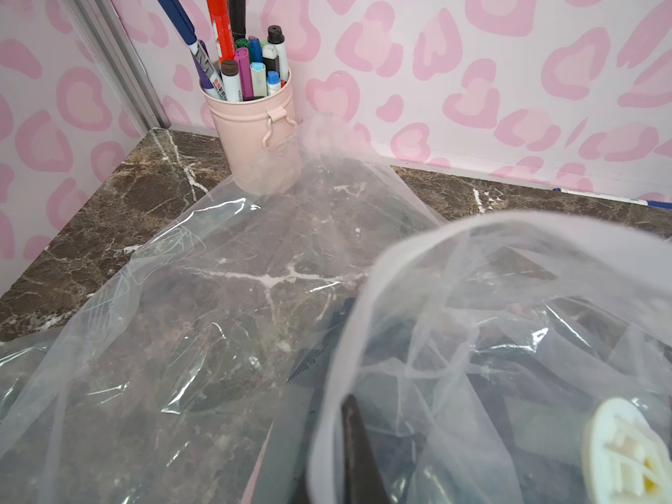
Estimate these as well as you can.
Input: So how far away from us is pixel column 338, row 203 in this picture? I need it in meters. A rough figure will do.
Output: Depth: 0.33 m.
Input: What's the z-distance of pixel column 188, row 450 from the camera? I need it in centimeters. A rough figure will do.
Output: Roughly 22 cm from the viewpoint.
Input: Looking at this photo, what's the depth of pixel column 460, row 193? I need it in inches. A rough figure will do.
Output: I'd estimate 15 in.
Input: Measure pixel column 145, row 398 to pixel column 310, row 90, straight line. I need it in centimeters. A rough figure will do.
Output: Roughly 37 cm in a straight line.
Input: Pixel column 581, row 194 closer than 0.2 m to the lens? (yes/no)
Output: no
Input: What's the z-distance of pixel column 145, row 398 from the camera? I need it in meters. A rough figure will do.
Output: 0.23 m, roughly.
